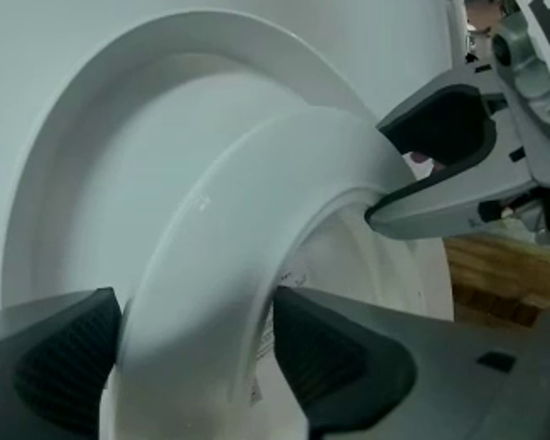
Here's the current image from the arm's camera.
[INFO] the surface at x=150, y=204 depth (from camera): 14.8 cm
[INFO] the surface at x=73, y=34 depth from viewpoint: 10.1 cm
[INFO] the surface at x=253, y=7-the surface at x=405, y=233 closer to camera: the surface at x=405, y=233
